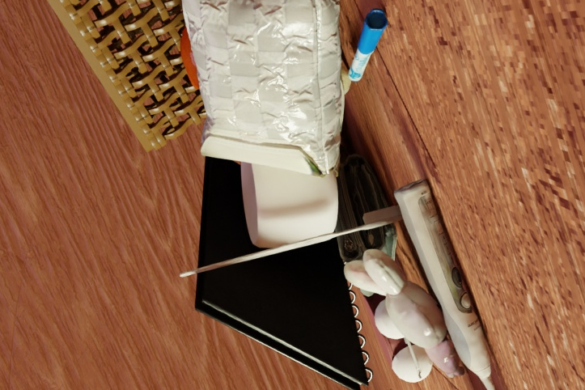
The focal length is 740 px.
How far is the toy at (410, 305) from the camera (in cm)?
59.2
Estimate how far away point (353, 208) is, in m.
0.668
